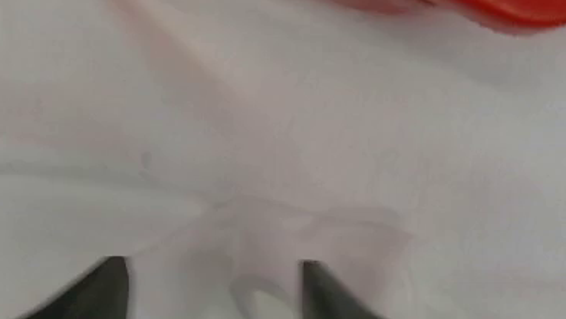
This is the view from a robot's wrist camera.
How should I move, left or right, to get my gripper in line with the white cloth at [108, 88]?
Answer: left
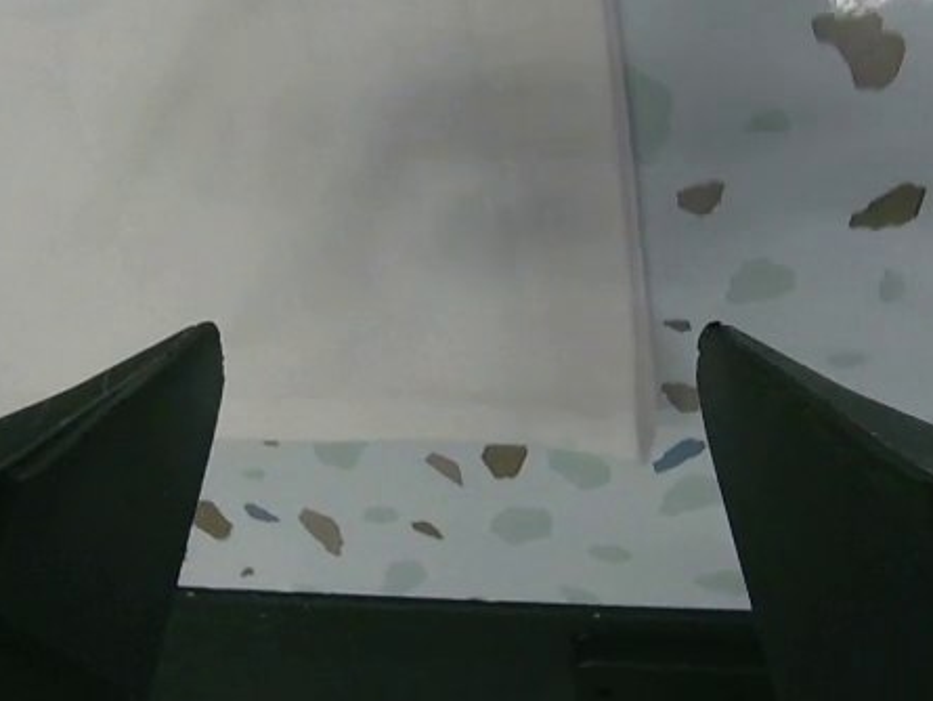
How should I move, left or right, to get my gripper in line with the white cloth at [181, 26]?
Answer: left
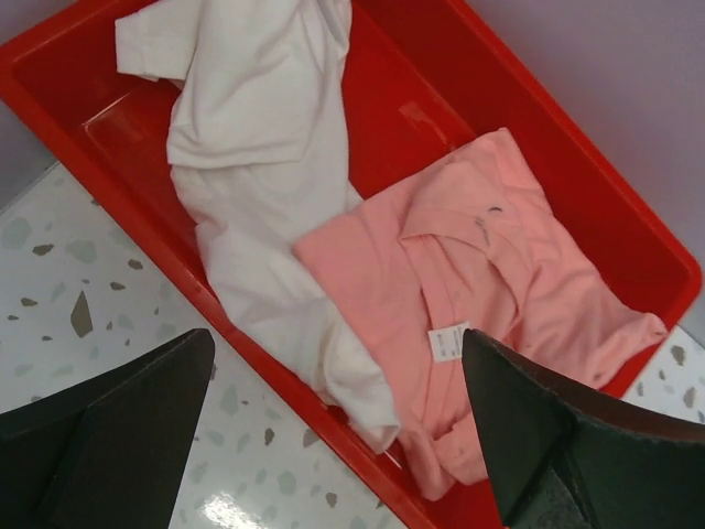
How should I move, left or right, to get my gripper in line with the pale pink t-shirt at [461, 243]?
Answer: right
